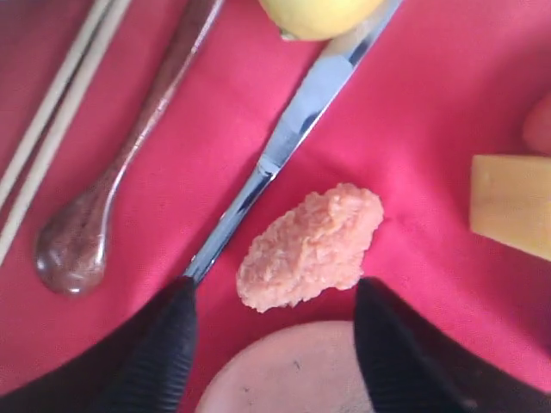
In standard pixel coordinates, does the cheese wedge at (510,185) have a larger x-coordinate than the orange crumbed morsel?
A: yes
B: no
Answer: A: yes
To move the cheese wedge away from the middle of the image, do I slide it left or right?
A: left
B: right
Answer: B: right
